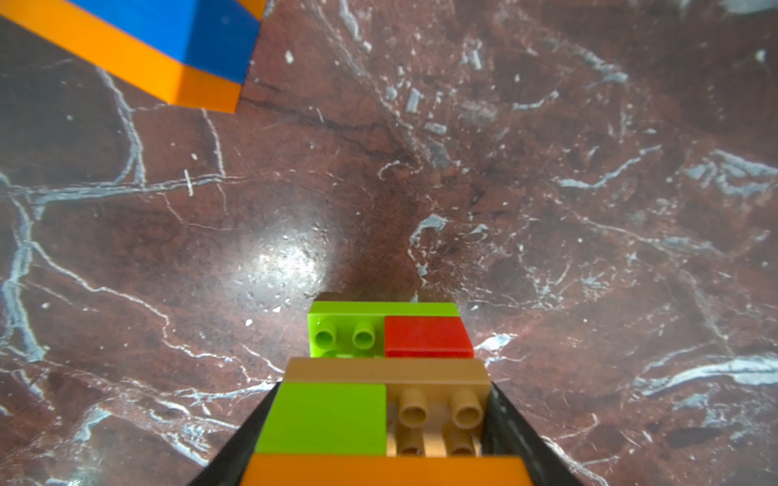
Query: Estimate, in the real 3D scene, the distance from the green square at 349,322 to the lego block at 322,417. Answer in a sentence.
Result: My estimate is 4 centimetres.
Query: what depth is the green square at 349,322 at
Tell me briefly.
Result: Around 11 centimetres.
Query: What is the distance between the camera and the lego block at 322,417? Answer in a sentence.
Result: The camera is 7 centimetres from the lego block at 322,417.
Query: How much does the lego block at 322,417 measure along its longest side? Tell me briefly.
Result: Probably 3 centimetres.
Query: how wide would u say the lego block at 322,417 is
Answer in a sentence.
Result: It's about 2 centimetres across.
